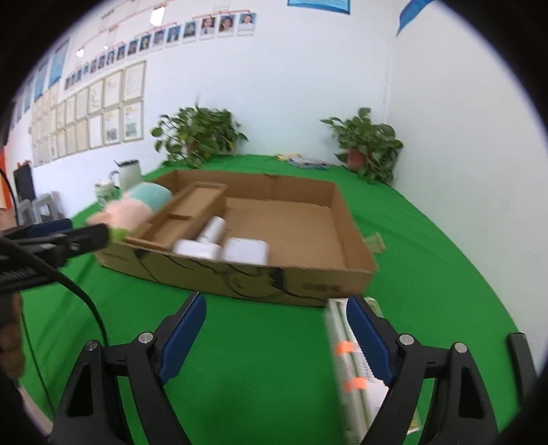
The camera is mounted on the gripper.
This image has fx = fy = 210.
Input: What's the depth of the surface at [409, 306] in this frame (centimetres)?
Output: 26.4 centimetres.
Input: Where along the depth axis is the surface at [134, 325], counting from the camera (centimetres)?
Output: Looks like 19.9 centimetres.
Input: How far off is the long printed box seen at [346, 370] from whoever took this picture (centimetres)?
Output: It's roughly 15.5 centimetres from the lens.
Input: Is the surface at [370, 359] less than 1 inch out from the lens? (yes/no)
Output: No
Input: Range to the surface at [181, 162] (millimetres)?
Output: 945 millimetres or so.
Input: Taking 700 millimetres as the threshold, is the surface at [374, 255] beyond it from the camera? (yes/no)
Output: No
